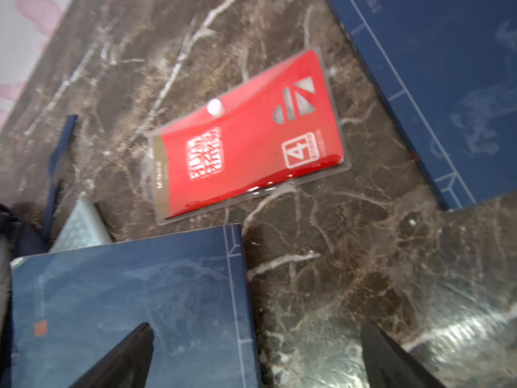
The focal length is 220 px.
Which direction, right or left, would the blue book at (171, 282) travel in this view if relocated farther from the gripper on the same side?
Left
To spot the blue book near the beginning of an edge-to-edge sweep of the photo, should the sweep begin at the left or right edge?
Left
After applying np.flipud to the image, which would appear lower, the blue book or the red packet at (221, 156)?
The red packet
